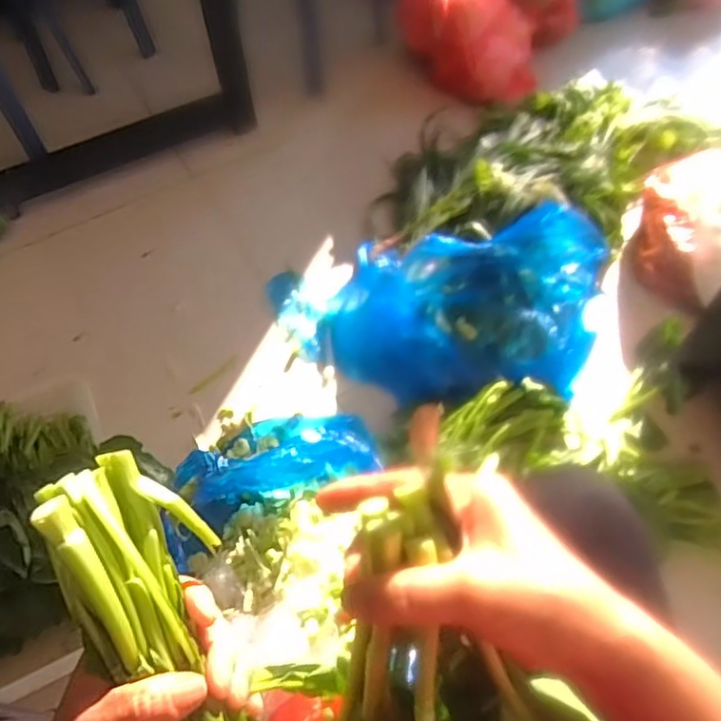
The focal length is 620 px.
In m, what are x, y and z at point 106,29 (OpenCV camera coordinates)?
(-0.599, -0.778, 1.471)

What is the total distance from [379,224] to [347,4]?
1.686ft

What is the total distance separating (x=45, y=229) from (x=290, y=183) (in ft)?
1.543

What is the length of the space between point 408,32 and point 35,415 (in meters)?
0.991

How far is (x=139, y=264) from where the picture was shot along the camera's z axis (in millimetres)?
1139

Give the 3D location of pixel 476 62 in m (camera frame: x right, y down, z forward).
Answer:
(0.227, -0.585, 1.225)

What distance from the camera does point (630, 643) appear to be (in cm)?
27.0

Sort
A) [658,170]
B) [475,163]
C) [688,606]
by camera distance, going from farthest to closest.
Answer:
[658,170]
[475,163]
[688,606]

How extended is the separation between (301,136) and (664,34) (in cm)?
92.5

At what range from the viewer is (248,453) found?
923 millimetres

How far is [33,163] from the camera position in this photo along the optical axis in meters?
1.222

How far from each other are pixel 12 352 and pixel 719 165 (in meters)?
1.220

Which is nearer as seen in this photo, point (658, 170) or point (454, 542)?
point (454, 542)

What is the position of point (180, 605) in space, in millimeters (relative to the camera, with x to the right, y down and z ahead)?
(-95, 129, 330)

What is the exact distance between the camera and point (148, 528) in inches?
12.86

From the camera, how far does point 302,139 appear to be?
1241 mm

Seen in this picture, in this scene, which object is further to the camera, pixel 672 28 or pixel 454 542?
pixel 672 28

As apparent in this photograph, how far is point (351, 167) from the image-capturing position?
48.38 inches

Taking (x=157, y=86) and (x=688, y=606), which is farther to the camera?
(x=157, y=86)

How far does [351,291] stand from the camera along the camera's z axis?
105.9 centimetres

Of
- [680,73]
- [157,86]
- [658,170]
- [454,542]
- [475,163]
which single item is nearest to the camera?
[454,542]

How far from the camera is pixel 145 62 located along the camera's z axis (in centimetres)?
141.5

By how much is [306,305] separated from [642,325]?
0.567 meters
